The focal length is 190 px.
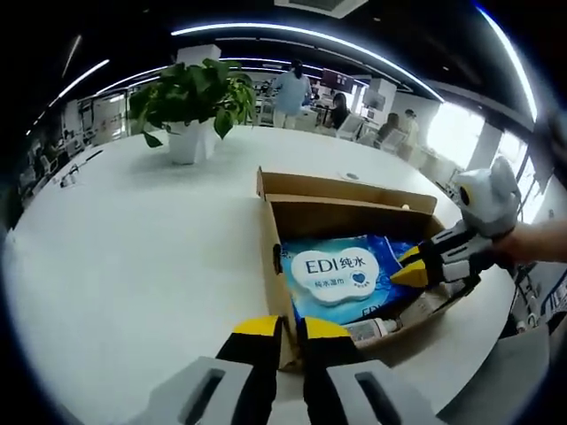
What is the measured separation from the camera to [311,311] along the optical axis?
17.3 centimetres

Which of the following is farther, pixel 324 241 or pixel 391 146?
pixel 391 146

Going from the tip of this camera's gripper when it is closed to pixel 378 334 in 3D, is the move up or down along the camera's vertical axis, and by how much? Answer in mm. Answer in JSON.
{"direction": "down", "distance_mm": 57}

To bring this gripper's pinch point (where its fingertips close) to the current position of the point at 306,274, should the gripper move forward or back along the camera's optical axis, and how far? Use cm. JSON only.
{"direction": "forward", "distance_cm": 7.7}

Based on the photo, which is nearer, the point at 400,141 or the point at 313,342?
the point at 313,342

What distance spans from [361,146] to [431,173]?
12.636 ft

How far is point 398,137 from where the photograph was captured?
2.350 meters

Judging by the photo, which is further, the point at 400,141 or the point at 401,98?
the point at 401,98

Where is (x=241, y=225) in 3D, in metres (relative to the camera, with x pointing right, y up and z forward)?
(-0.082, 0.008, 0.292)

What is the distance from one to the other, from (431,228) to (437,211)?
1.273 ft

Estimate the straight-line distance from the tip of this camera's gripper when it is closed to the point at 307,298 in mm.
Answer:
64

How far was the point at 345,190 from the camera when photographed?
377mm

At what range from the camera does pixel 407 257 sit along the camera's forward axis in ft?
0.676

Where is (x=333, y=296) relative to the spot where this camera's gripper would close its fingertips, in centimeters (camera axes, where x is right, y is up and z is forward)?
(4.5, -1.8, 5.8)

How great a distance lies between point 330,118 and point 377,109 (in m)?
1.434

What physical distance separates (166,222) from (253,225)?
15.4 cm

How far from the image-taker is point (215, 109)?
34.8 centimetres

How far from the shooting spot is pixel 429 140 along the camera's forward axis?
3533 millimetres

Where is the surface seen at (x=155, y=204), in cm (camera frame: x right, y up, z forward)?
(-26.6, 5.0, 29.0)

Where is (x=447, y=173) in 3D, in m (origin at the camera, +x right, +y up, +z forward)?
(3.809, 1.407, 3.230)

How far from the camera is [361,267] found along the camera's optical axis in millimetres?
212

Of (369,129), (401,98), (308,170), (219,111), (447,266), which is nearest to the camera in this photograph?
(447,266)

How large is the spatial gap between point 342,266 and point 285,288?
105 millimetres

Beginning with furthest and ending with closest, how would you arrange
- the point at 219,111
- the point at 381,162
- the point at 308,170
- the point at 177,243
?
the point at 381,162 > the point at 308,170 > the point at 219,111 > the point at 177,243

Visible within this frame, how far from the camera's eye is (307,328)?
87 mm

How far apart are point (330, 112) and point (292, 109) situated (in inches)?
21.89

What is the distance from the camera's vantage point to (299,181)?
346 mm
